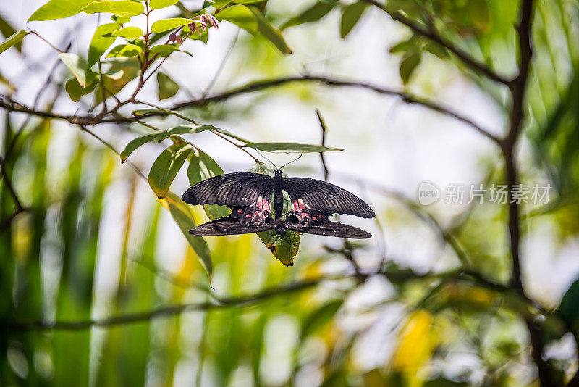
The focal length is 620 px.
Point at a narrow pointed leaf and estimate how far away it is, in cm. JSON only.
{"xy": [186, 226], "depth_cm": 36.5}
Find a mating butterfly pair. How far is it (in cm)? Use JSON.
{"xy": [259, 206], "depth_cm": 31.4}
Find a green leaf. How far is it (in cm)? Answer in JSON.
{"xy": [291, 147], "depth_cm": 32.6}
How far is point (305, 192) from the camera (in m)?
0.326
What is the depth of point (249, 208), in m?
0.314
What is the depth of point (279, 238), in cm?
32.6
